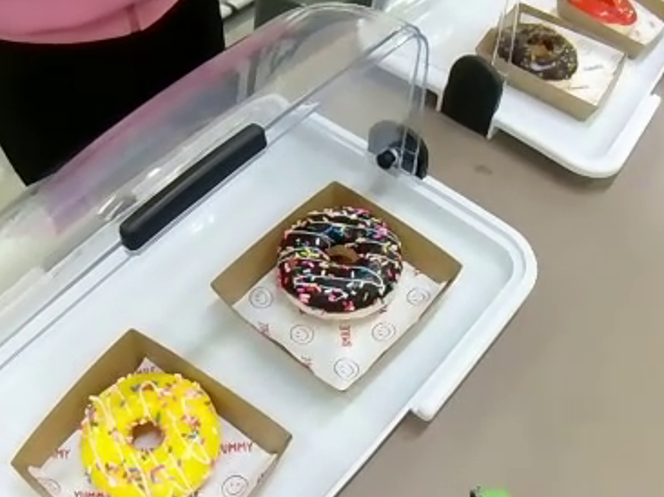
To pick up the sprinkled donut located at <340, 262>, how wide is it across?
Probably around 9.1 centimeters.

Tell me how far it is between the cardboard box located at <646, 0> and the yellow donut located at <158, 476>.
Roughly 83.8 centimeters in a straight line.

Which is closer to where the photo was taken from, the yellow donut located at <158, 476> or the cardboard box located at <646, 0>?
The yellow donut is closer.

